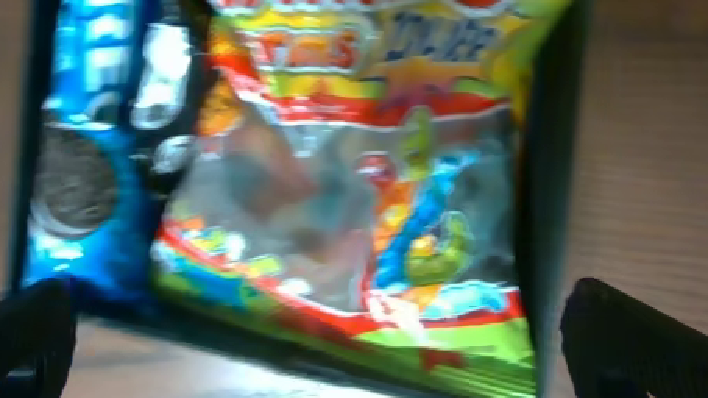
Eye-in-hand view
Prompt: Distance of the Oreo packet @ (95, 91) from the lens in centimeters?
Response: 18.2

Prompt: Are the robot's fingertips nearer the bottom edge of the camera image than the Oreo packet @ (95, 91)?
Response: yes

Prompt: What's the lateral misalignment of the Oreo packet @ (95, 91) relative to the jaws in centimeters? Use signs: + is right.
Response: -7.9

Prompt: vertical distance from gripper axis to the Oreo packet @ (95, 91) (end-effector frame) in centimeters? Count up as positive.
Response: 1.0

